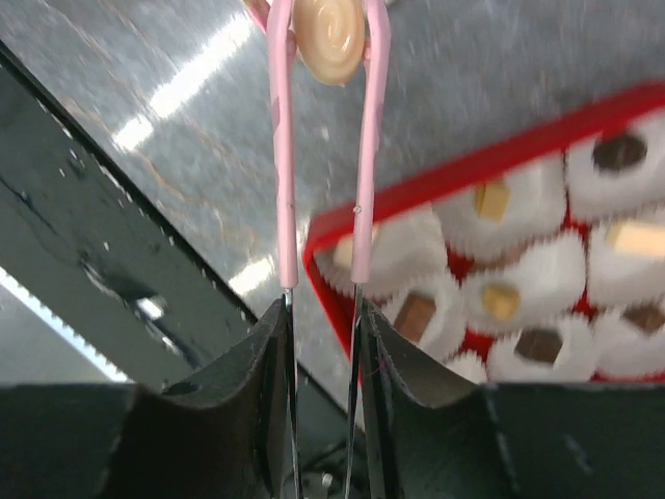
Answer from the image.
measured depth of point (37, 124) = 26.3 cm
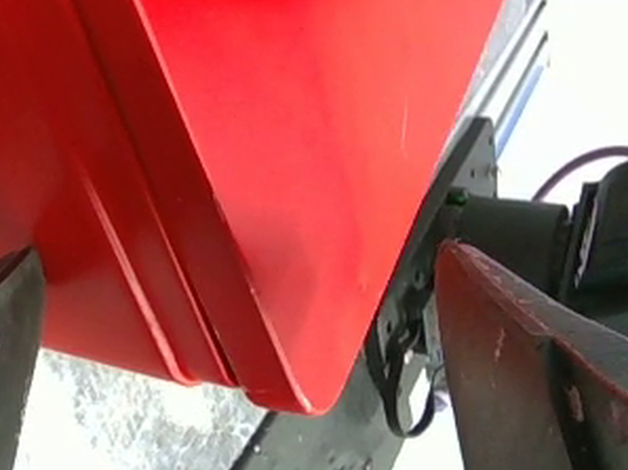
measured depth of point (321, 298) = 15.2 cm
